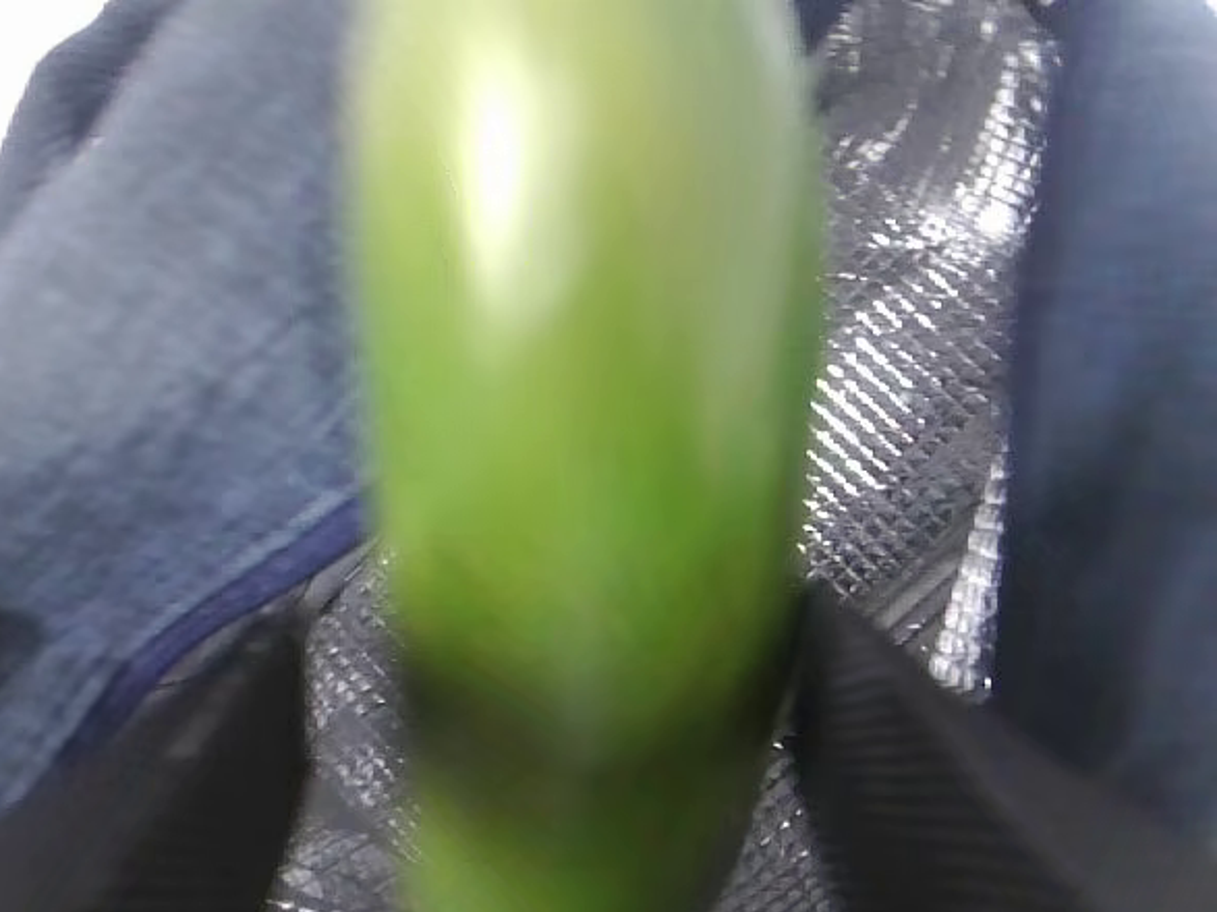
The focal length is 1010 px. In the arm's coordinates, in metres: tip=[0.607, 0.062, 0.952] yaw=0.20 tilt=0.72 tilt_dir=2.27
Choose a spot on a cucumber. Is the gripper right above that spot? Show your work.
Cucumber: at (585, 477)
Where the gripper would land: (548, 673)
Error right in the image ≈ 0.017 m
Error up in the image ≈ 0.016 m
Image right, in the arm's axes = (cos(yaw), sin(yaw)) = (cos(0.20), sin(0.20)) = (0.980, 0.199)
Image up, in the arm's axes = (-sin(yaw), cos(yaw)) = (-0.199, 0.980)
Move = error right × image right + error up × image up = 0.017 × (0.980, 0.199) + 0.016 × (-0.199, 0.980) = (0.013, 0.019) m
Goal = tip + move = (0.607, 0.062) + (0.013, 0.019) = (0.620, 0.081) m
Length of the move = √(0.013² + 0.019²) = 0.023 m
Lined up (within 0.02 m)? 0.023 ≥ 0.02, so no
